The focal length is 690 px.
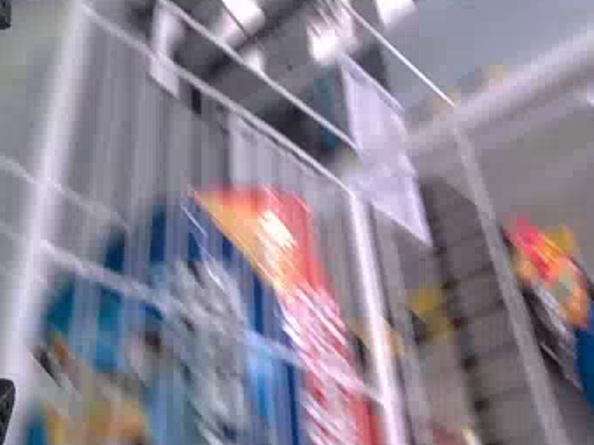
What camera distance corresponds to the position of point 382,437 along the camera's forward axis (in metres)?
0.404

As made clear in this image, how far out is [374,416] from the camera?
0.409 meters

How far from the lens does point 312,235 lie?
47.0cm

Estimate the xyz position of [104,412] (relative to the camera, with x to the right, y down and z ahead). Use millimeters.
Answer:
(-112, 110, 401)

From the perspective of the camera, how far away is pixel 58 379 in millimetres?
426

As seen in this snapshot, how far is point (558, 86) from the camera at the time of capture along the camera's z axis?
184.8cm

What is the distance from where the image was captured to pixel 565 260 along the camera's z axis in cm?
138.8

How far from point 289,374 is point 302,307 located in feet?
0.151

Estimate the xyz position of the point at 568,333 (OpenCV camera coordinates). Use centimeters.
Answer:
(50.5, 20.7, 129.7)

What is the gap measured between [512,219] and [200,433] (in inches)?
57.28

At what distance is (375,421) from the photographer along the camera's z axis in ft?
1.335

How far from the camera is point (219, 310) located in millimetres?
413

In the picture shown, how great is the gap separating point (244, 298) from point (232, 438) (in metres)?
0.082

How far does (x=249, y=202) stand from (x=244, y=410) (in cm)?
13.5

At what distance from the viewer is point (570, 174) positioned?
1646mm

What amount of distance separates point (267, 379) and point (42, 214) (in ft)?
0.552

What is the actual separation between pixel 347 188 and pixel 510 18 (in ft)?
5.620

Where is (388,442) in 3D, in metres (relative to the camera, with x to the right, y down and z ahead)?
(0.052, 0.127, 0.402)
